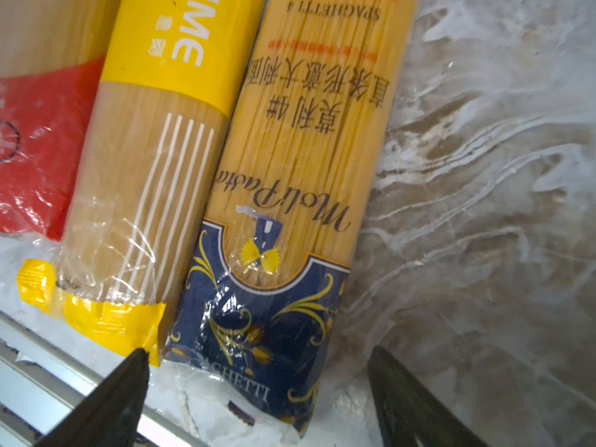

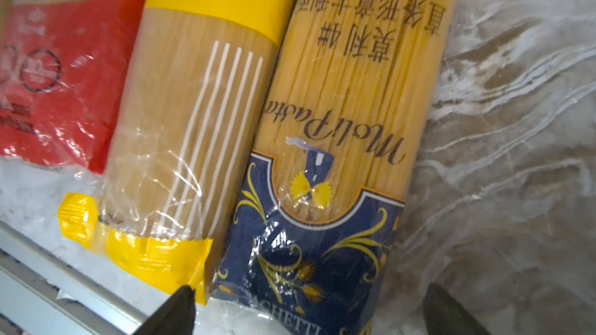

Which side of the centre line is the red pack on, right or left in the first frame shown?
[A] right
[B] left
B

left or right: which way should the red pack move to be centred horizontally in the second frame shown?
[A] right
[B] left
A

